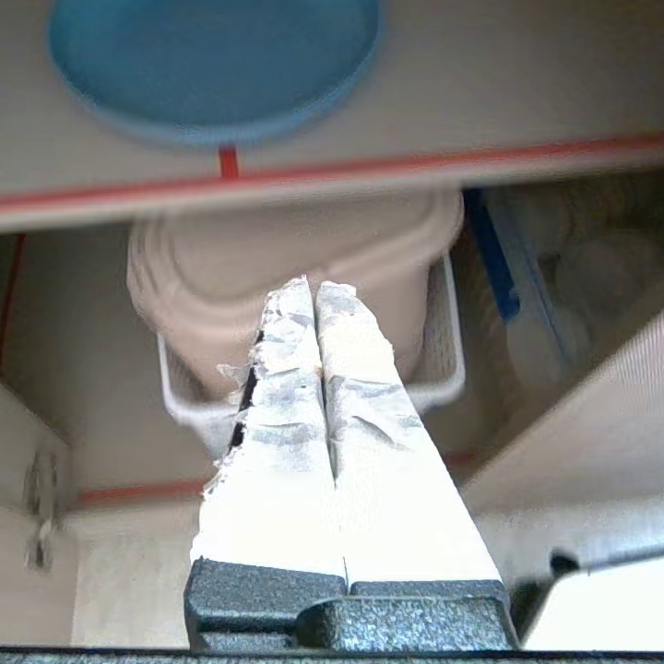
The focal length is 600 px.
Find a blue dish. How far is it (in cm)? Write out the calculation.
Position in the image: (216, 65)
Opposite edges: (60, 74), (363, 74)
Apparent size = 363 - 60 = 303 px
True size ≈ 17.1 cm
Distance = focal length · true size / apparent size = 600 · 17.1 / 303 = 33.9 cm
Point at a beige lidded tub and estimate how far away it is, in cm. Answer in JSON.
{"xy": [225, 278], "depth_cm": 41.8}
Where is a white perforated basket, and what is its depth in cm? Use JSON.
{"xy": [446, 360], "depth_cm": 51.4}
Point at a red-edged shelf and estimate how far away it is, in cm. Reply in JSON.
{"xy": [502, 111], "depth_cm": 35.2}
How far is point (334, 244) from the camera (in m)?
0.420
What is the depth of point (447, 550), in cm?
6.8
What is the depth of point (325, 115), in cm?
35.1
